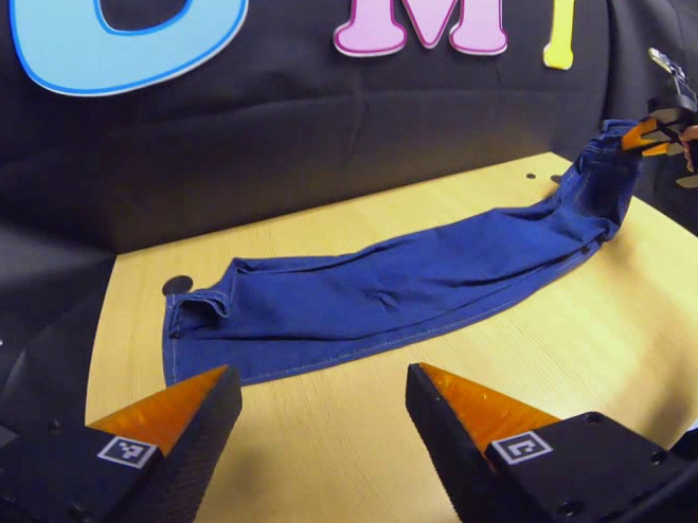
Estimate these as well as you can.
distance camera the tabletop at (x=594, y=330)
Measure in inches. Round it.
14
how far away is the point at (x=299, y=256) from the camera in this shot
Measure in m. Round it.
0.52
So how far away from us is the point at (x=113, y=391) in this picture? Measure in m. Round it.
0.32
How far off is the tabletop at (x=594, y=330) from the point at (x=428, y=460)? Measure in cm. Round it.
29
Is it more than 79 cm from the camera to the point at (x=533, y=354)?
nope
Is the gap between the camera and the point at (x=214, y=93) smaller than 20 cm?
nope
